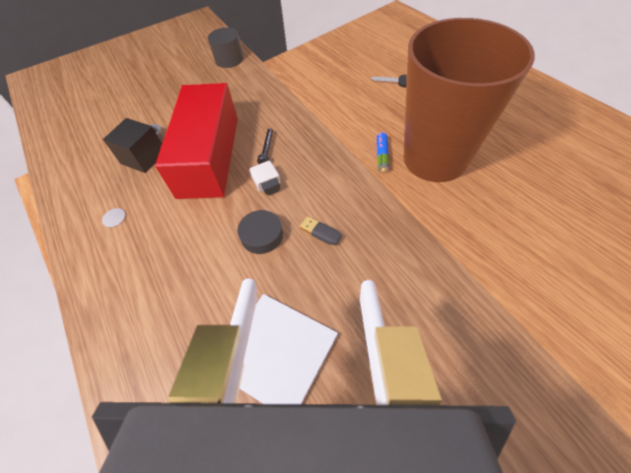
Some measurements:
claw alignment to the battery: Right 66 mm, up 15 mm.
the block at column 198, row 142 from fingertips, gripper axes: Left 96 mm, up 32 mm, forward 159 mm.
fingertip centering move for the tile at column 283, row 353: Left 19 mm, down 77 mm.
the cap at column 260, row 232 side-to-side offset from the jaws: Left 41 mm.
